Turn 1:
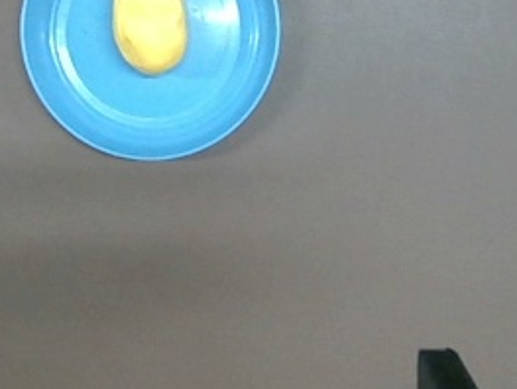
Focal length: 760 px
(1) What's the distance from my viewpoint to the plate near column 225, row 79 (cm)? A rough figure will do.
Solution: Approx. 58 cm.
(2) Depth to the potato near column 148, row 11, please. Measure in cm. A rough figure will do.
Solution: Approx. 54 cm.
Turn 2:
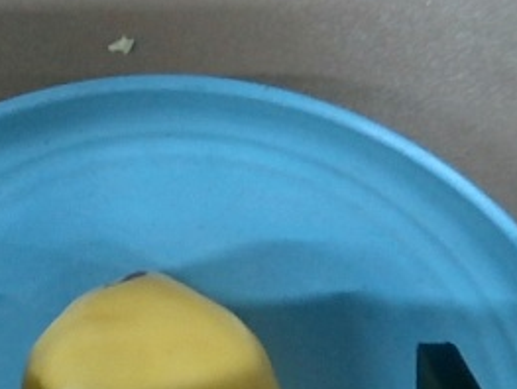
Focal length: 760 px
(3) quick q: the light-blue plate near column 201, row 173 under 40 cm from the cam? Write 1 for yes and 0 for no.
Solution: 1
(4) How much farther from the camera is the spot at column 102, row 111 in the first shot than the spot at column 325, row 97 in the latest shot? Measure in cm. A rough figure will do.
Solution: 41 cm.
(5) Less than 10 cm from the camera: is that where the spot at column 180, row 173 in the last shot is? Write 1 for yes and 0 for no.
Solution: 0
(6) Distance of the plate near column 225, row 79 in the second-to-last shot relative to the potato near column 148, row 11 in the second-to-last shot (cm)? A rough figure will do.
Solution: Approx. 8 cm.
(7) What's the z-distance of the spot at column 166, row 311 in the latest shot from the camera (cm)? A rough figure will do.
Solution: Approx. 16 cm.
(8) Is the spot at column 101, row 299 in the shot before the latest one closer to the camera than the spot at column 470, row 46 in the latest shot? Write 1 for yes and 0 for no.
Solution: 0
